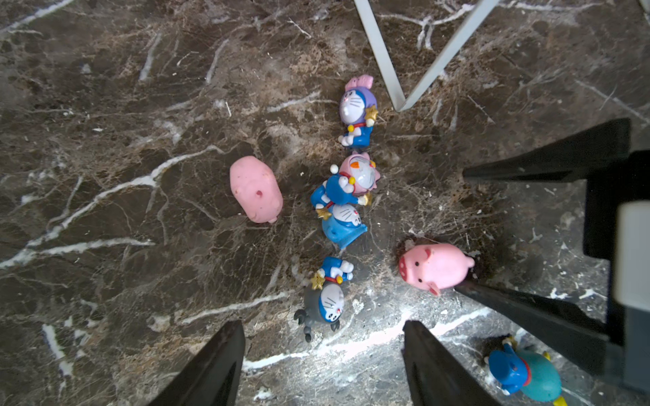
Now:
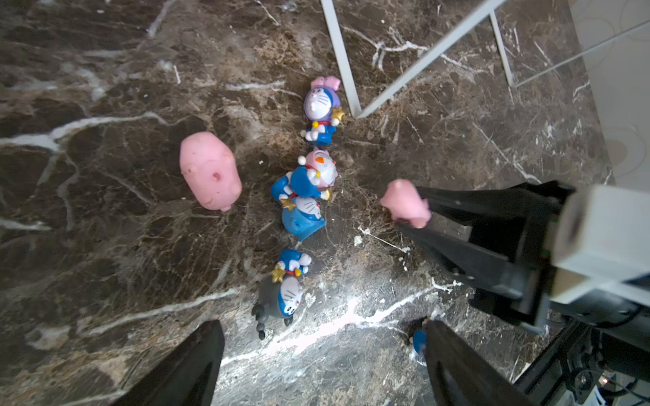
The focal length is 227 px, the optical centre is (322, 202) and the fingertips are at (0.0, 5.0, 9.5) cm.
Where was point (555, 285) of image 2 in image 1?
out of view
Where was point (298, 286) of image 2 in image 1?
[339, 293]
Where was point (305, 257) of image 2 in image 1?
[346, 265]
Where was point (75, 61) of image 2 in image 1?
[161, 117]
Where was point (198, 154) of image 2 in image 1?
[242, 177]
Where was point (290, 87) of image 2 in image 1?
[326, 95]
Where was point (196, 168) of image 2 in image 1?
[241, 189]
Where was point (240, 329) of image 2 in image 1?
[292, 329]
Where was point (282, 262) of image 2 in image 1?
[322, 269]
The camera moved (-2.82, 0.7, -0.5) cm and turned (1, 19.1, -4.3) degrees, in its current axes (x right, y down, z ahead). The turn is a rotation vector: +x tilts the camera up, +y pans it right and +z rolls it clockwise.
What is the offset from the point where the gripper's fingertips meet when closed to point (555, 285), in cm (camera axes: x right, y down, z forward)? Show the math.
In image 1: out of view, so can't triangulate
Estimated depth ≈ 14.2 cm
Right of the camera ≈ 14.6 cm
Down from the camera ≈ 4.9 cm
From the fingertips = (right, down, depth) − fingertips = (14.6, 4.9, 14.2) − (0.0, 5.0, 9.5) = (14.6, -0.1, 4.7) cm
Is that point where the fingertips would close? no
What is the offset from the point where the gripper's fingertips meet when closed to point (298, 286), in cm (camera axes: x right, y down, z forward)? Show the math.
In image 1: (339, 293)
Lens distortion: small
Without the rotation = (339, 293) rotated by (-1, -19.1, 4.3) degrees = (254, 299)
Disparity in x = 254 − 298 = -44 px
Pixels from centre = 254 − 322 = -68 px
Depth = (focal length × move right − pixels from centre × move ahead) ÷ disparity = (227 × (-2.82) − (-68) × (-0.5)) ÷ (-44) = (-640.14 − 34) ÷ (-44) = -674.14 ÷ (-44) = 15.3 cm
Right of the camera ≈ -1.6 cm
Down from the camera ≈ 5.3 cm
From the fingertips = (right, down, depth) − fingertips = (-1.6, 5.3, 15.3) − (0.0, 5.0, 9.5) = (-1.6, 0.3, 5.8) cm
Is that point where the fingertips would close? no
